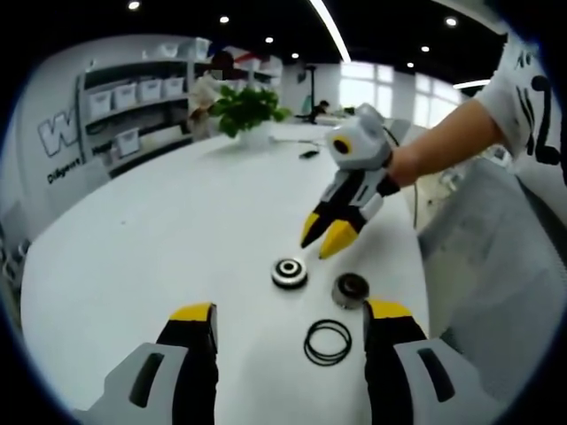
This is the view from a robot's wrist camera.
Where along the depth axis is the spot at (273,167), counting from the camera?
0.575 meters

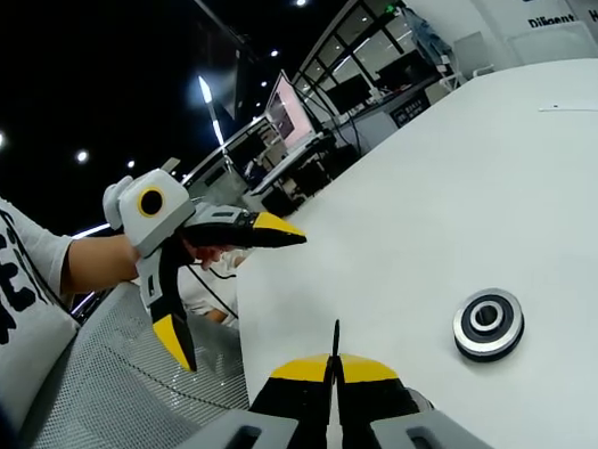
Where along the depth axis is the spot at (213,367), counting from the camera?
0.268 meters

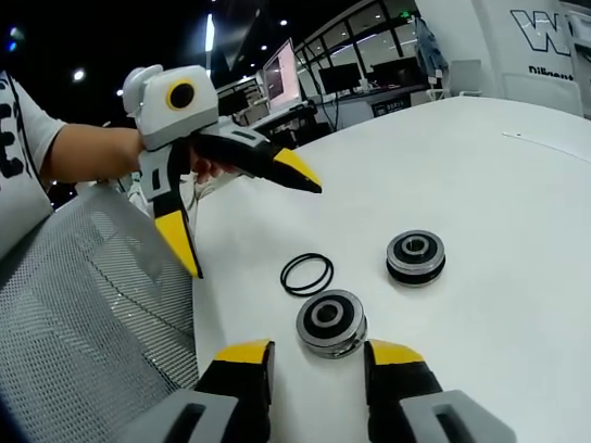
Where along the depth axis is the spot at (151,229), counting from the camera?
0.296 meters

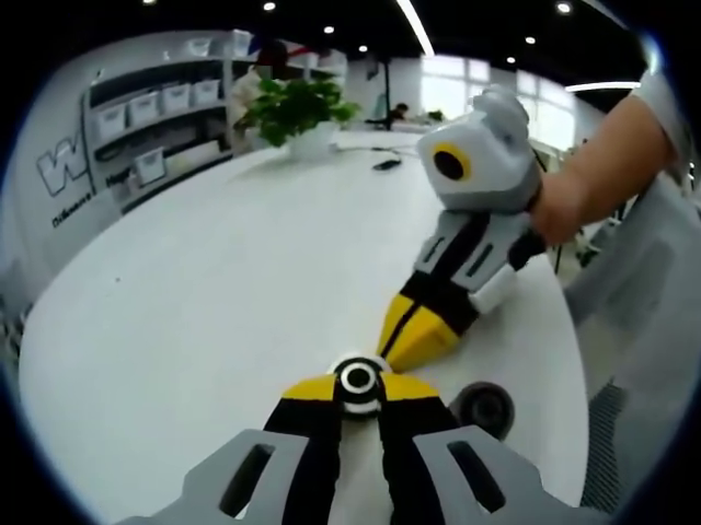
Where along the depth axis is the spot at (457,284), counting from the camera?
0.132 meters

